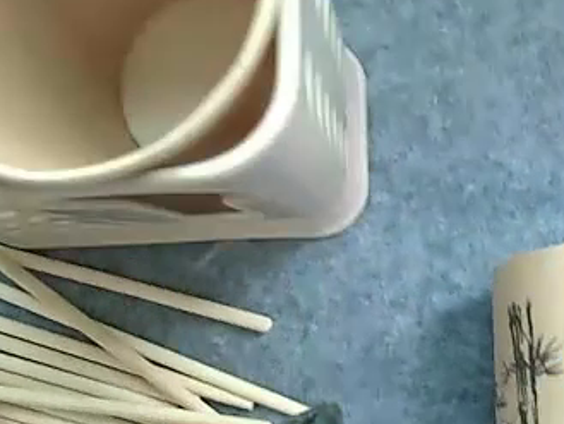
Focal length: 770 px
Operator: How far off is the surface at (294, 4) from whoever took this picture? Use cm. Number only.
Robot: 13.0
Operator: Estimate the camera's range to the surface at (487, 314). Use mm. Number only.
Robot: 270
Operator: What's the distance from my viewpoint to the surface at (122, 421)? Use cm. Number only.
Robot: 28.9
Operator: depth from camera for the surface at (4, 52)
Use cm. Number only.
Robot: 18.9
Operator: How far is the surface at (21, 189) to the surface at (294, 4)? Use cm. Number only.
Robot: 5.6
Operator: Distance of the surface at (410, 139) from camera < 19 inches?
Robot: yes
